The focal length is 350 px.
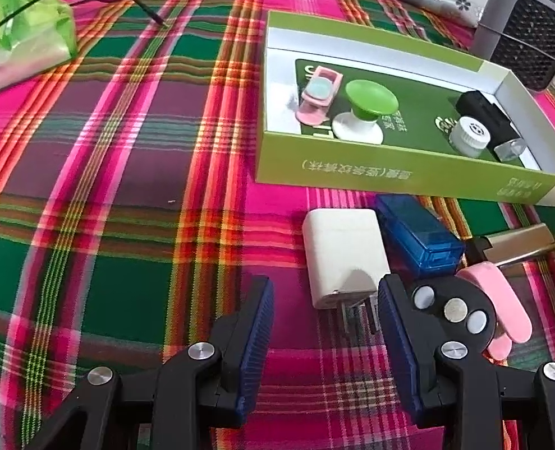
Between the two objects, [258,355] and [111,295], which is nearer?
[258,355]

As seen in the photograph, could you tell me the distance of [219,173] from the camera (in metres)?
0.17

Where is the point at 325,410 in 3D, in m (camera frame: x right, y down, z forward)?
(0.016, 0.072, 0.119)

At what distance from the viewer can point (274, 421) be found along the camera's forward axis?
0.12 meters

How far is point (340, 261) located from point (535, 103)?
9.83 inches

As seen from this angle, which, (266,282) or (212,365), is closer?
(212,365)

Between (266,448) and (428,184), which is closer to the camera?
(266,448)

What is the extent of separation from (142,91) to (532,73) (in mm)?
375

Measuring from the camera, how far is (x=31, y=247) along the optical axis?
136mm

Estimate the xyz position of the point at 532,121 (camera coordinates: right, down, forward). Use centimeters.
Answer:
(22.2, -8.8, 23.3)

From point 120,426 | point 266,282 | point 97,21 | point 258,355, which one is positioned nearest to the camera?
point 120,426

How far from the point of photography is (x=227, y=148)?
18.6cm

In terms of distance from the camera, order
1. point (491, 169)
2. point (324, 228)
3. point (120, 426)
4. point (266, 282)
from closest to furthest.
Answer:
point (120, 426) < point (266, 282) < point (324, 228) < point (491, 169)

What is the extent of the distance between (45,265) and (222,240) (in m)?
0.09

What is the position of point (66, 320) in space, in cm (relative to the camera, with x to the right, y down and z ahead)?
(-9.0, 4.1, 12.2)

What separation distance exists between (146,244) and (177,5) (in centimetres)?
27.4

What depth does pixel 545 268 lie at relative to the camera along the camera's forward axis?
171mm

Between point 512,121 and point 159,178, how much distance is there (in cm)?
30.2

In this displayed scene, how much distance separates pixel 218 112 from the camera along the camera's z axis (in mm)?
203

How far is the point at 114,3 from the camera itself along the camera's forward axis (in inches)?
11.22

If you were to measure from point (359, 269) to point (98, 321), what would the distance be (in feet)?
0.36

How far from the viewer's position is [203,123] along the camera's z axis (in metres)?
0.20

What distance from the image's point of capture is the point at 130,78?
0.697 feet
